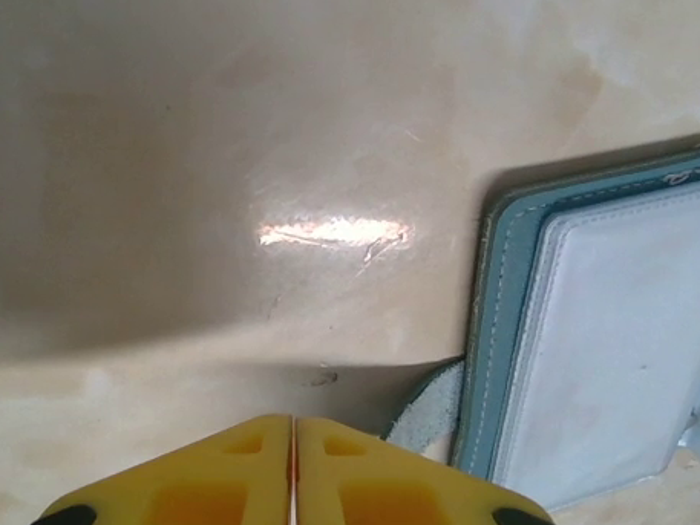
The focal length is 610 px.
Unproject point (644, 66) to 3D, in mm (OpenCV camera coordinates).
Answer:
(54, -36, 114)

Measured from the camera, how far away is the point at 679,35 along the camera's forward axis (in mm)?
114

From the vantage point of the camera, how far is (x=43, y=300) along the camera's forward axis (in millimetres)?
90

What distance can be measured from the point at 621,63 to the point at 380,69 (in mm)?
48

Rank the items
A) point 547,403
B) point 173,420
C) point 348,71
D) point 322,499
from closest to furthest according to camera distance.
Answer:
1. point 322,499
2. point 348,71
3. point 173,420
4. point 547,403

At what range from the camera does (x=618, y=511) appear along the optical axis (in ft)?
0.692

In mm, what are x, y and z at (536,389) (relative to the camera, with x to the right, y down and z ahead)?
(41, 28, 141)

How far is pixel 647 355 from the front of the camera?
0.149 meters

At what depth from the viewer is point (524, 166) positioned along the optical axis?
0.115 m

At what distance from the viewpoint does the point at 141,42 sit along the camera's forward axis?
0.076 m

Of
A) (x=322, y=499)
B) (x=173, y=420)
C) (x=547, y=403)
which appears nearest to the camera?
(x=322, y=499)

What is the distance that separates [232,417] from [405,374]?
38mm

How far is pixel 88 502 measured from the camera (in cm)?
6.5

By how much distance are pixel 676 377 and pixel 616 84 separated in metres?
0.080

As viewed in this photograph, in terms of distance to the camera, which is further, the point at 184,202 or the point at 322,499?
the point at 184,202

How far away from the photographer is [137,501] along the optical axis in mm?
66

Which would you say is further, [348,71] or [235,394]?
[235,394]

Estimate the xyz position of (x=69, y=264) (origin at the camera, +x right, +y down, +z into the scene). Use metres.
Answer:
(-0.043, 0.000, 0.088)

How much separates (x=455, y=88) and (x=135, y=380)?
0.244 feet

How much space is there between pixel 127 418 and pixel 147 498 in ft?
0.147

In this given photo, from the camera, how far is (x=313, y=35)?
8.5 cm

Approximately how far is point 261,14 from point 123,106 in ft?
0.075

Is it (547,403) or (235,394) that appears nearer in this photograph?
(235,394)
